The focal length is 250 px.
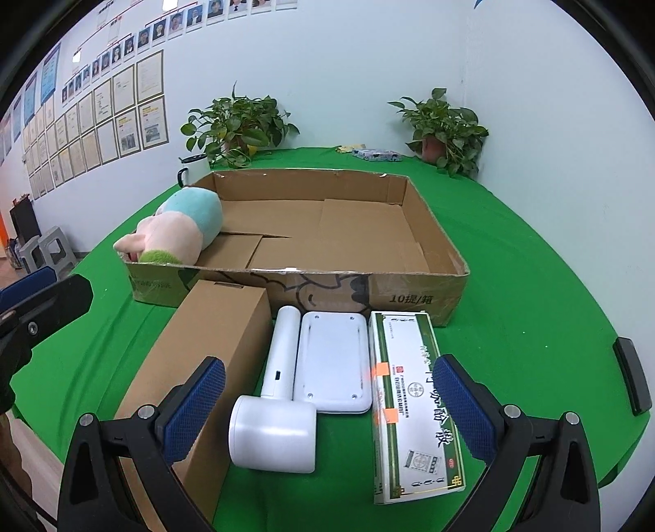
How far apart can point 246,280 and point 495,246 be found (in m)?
0.506

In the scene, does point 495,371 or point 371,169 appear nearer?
point 495,371

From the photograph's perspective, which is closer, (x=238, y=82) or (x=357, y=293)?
(x=357, y=293)

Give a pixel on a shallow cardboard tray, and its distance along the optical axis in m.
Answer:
(409, 295), 0.254 m

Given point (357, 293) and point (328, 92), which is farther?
point (328, 92)

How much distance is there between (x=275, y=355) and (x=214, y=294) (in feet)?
0.295

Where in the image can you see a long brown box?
[205,352]

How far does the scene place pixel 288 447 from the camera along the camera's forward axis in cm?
13.9

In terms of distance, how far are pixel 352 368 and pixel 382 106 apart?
52.94 inches

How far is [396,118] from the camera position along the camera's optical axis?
3.563ft

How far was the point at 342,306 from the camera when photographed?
0.879 feet

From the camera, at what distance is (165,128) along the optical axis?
117.4 centimetres

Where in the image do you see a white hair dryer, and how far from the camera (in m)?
[278,401], 0.168 m

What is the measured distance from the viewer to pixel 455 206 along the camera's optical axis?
2.035ft

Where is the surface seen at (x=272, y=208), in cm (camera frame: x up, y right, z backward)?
(17.3, -12.1, -53.9)

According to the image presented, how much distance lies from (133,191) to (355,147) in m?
1.705

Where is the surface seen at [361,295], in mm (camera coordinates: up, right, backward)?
(-10, 37, -257)

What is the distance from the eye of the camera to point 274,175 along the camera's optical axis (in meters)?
0.551

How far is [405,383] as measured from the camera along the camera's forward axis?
0.637ft

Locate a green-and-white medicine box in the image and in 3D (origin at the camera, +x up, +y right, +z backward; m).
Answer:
(414, 401), at (-0.094, 0.071, -0.181)

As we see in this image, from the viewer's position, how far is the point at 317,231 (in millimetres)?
454
